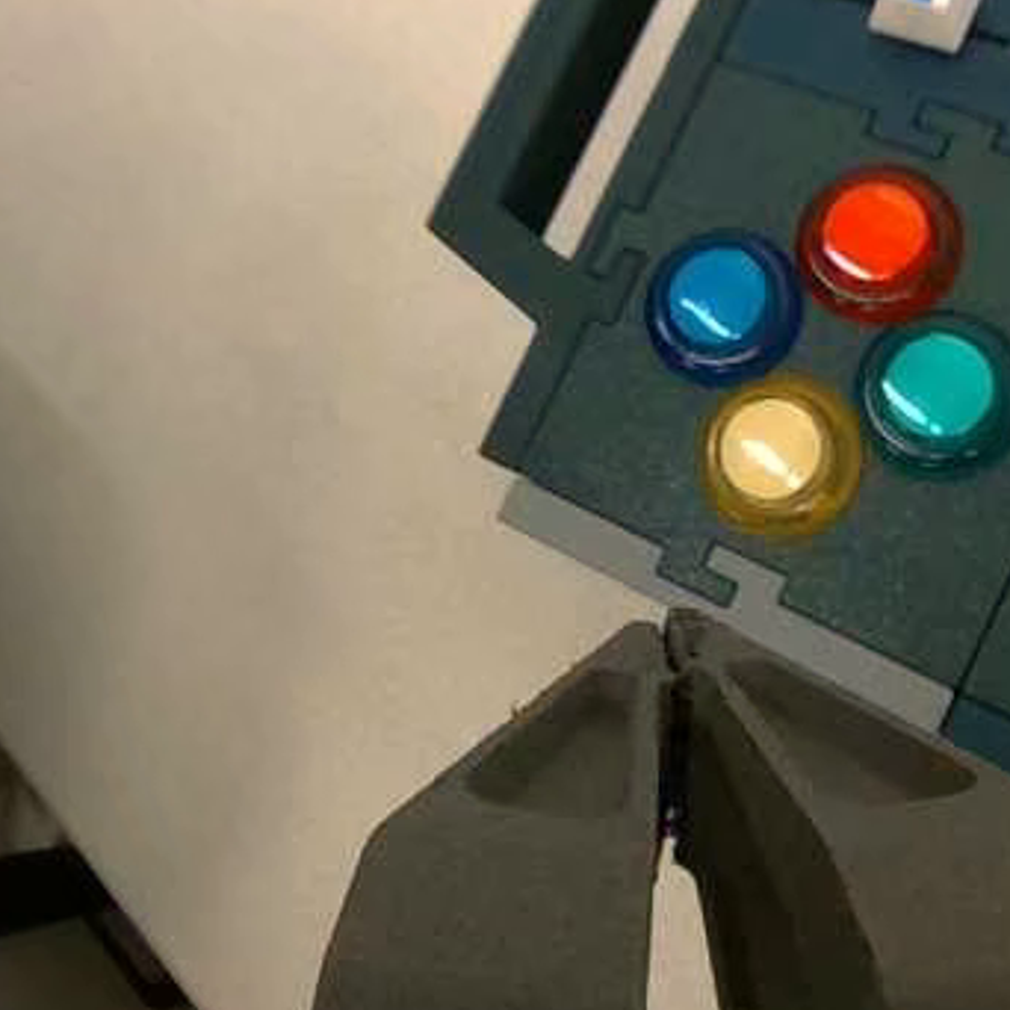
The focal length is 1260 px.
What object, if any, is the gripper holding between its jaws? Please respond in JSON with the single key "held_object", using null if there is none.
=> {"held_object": null}
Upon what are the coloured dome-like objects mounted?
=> The coloured dome-like objects are mounted on a dark grey-green panel.
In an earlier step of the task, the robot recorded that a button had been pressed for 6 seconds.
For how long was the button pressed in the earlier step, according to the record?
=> The button was pressed for 6 seconds.
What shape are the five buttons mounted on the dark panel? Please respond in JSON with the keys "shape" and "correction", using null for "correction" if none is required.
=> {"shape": "round", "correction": "There are four buttons on the dark panel, not five."}
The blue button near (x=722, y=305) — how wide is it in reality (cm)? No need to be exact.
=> 3 cm, roughly.
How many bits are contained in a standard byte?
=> Eight bits
